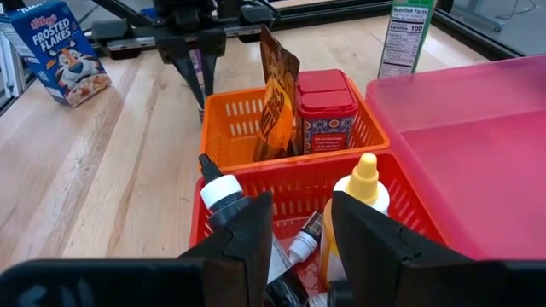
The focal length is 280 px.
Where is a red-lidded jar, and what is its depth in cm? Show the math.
Pixel: (327, 102)
Endpoints: (298, 113), (357, 108)
Apparent span = sqrt((357 - 298)**2 + (113 - 108)**2) = 59 px
Physical span ~ 4.6 cm
Depth = focal length * physical span / apparent span = 280 * 4.6 / 59 = 21.8 cm
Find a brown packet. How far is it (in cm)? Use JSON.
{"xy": [275, 146], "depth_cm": 24.1}
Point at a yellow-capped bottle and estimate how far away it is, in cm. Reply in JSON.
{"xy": [361, 184], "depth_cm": 12.1}
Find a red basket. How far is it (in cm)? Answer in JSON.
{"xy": [300, 182], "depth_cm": 21.3}
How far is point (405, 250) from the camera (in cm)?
6.1
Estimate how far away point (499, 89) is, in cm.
28.2
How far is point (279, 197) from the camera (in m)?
0.220
